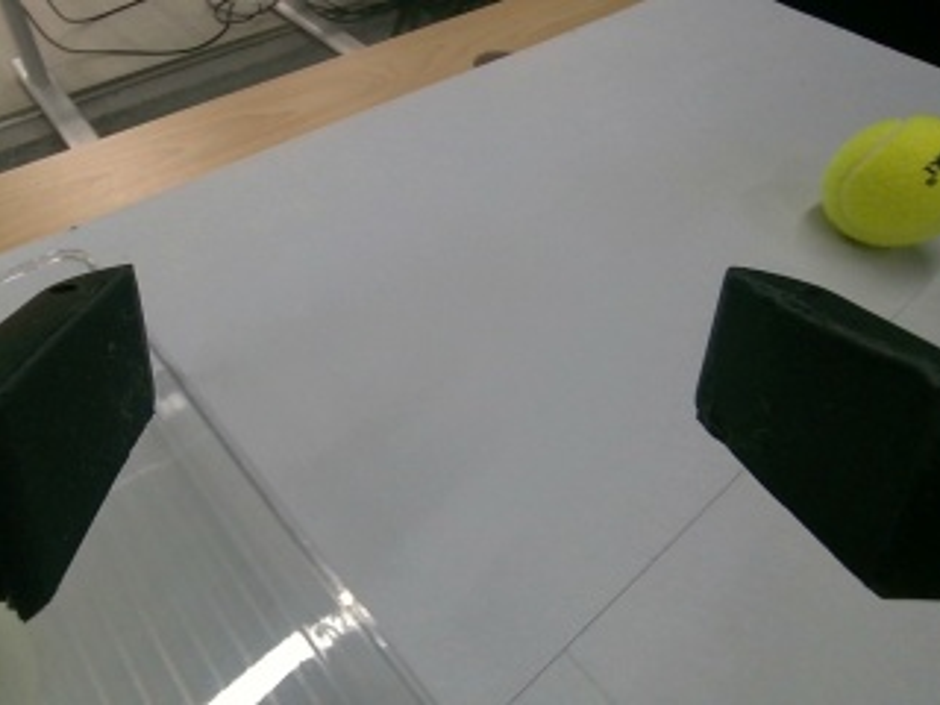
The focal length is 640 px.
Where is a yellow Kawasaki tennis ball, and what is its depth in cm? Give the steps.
Pixel: (906, 180)
Edges: (906, 121), (906, 245)
Size in the image = 245 − 121 = 124 px
Real size ≈ 6.1 cm
Depth = focal length × real size ÷ size in the image = 640 × 6.1 ÷ 124 = 31.5 cm
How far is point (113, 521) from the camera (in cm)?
22.5
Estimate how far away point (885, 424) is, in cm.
6.5
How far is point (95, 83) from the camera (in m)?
1.640
